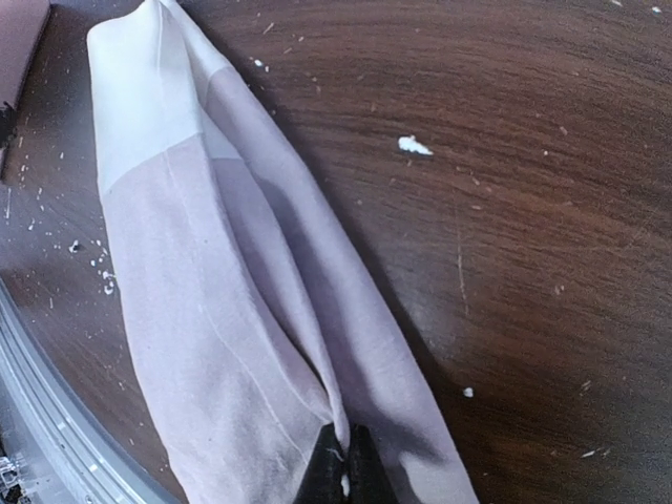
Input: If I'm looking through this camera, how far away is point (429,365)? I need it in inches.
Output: Estimated at 3.4 in.
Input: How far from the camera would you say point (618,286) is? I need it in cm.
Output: Its depth is about 6.6 cm.
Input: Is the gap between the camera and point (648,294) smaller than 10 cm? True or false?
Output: True.
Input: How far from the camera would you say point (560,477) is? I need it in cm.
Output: 7.0 cm from the camera.
